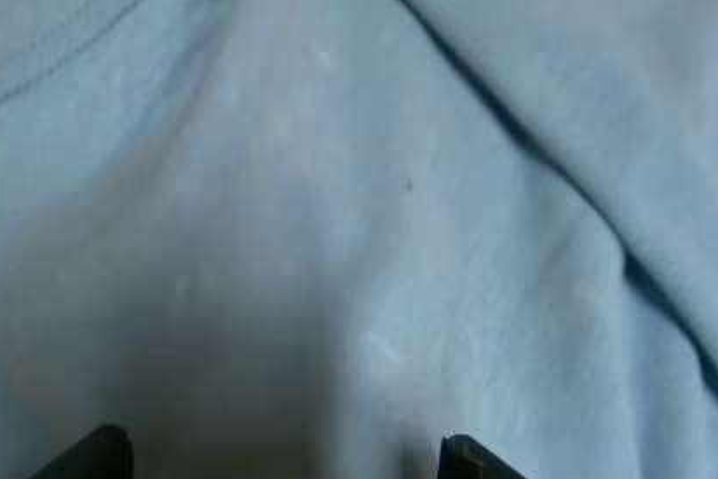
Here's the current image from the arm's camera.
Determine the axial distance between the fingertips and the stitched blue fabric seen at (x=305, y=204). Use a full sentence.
In the pointing direction, the distance still to close between the jaws and the stitched blue fabric seen at (x=305, y=204) is 5.9 cm.
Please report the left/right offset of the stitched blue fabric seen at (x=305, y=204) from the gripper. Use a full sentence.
I need to move sideways to line up with the stitched blue fabric seen at (x=305, y=204), and the move is 0.5 cm right.
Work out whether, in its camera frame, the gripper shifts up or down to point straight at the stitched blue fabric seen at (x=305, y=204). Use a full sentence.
From the wrist cam's viewpoint, getting the tool on the stitched blue fabric seen at (x=305, y=204) means going up.
